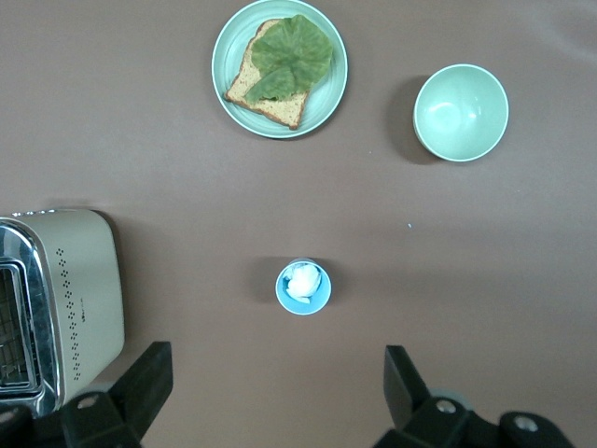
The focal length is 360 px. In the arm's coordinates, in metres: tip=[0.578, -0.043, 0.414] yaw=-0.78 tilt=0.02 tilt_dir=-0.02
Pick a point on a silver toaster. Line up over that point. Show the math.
Silver toaster: at (56, 303)
Spot straight below the gripper: (291, 247)
Gap right in the picture ≈ -0.273 m
Gap up in the picture ≈ -0.041 m
Picture right, in the arm's axes = (cos(yaw), sin(yaw)) = (cos(-0.78), sin(-0.78)) = (0.711, -0.703)
Picture up, in the arm's axes = (-sin(yaw), cos(yaw)) = (0.703, 0.711)
Move = gap right * picture right + gap up * picture up = -0.273 * (0.711, -0.703) + (-0.041) * (0.703, 0.711) = (-0.223, 0.163) m
Target = tip + move = (0.578, -0.043) + (-0.223, 0.163) = (0.355, 0.120) m
Length of the move = sqrt((-0.223)^2 + 0.163^2) = 0.276 m
Lined up before the move (within 0.02 m)? 0.276 >= 0.02, so no
